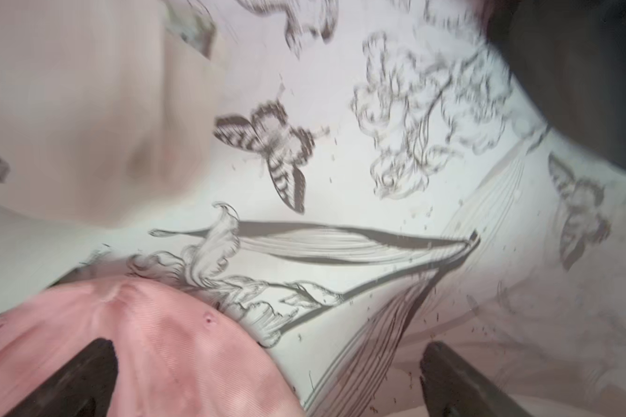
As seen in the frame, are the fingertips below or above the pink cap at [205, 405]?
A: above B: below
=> A
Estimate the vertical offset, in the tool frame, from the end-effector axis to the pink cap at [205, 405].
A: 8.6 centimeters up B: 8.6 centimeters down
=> B
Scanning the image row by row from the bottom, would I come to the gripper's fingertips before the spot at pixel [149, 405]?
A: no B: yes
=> A
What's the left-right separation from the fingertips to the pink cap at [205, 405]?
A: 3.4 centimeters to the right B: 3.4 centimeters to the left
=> B
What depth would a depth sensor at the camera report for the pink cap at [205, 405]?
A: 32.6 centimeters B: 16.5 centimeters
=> B
